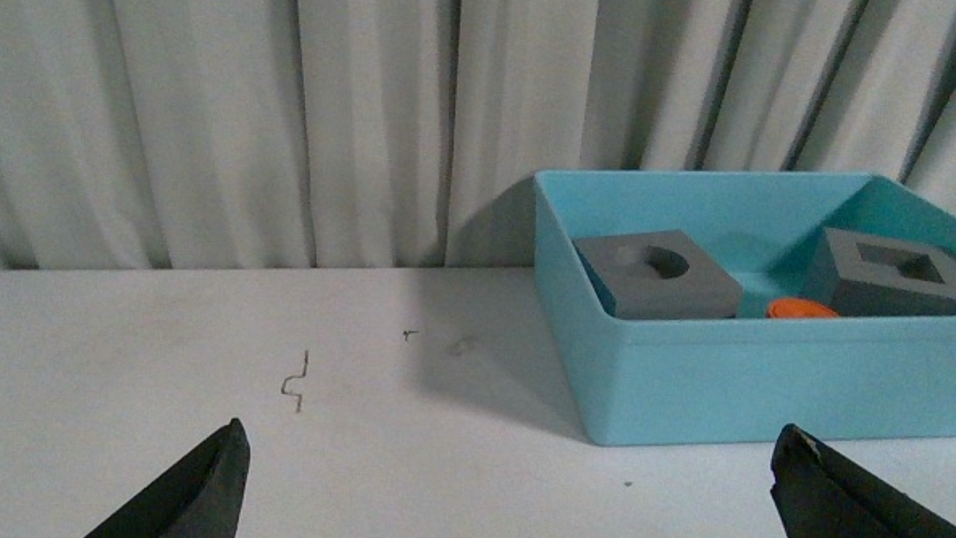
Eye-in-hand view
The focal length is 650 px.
Q1. How big is the sideways gap from the hand to the blue box located at (735, 378), and which way in cm? Round it. Tell me briefly.
A1. Looks like 17 centimetres right.

Q2. how far away is the blue box located at (735, 378) from the camera in this shot
[cm] Round it. Tell me briefly.
A2. Estimated at 38 centimetres.

